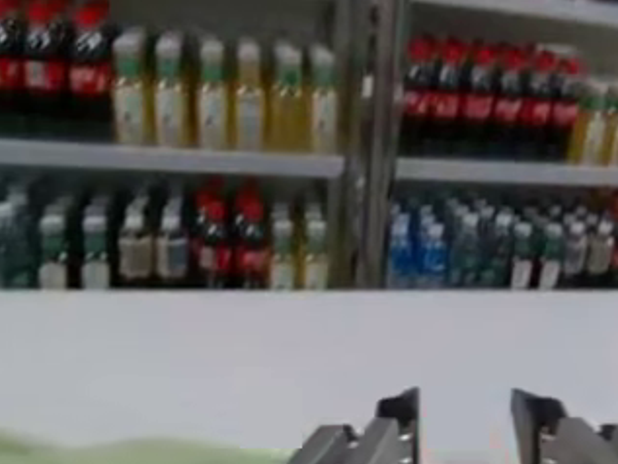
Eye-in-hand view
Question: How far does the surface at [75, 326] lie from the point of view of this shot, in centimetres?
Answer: 47.8

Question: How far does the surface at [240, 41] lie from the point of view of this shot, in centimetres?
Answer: 135.2

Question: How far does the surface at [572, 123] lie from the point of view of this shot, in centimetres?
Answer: 139.8

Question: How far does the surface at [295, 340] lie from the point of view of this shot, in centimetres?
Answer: 47.1

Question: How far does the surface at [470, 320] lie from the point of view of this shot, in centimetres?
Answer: 51.1

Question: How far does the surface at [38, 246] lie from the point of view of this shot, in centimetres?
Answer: 136.0

